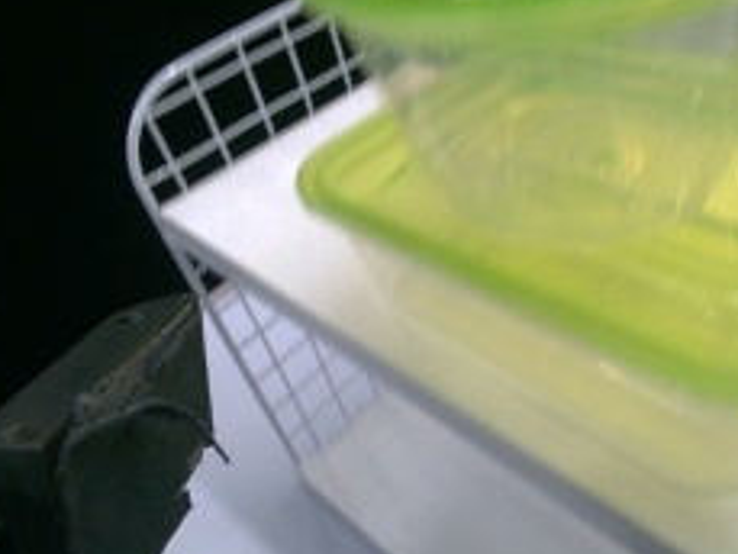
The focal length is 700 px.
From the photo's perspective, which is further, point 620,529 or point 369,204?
point 369,204

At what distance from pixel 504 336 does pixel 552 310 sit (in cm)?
6.3

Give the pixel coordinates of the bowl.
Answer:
[555,82]

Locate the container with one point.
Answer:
(697, 272)

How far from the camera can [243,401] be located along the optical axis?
49.8cm

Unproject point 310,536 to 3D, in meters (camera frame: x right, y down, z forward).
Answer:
(-0.032, 0.148, 0.400)

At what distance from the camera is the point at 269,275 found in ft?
0.83

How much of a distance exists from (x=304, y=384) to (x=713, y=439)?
14.00 inches

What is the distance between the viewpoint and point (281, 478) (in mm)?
437

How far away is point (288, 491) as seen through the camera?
1.407 ft

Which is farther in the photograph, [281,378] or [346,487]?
[281,378]

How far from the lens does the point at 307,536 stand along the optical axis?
40.1 cm

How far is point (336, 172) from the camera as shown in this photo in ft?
0.65

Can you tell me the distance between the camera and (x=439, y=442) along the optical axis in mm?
405

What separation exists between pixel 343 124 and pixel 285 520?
23.3cm

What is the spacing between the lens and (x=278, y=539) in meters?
0.41

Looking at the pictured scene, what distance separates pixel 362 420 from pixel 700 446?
0.30 meters

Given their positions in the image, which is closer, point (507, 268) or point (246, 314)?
point (507, 268)

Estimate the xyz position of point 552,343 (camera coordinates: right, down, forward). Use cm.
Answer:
(5.1, 1.8, 18.9)
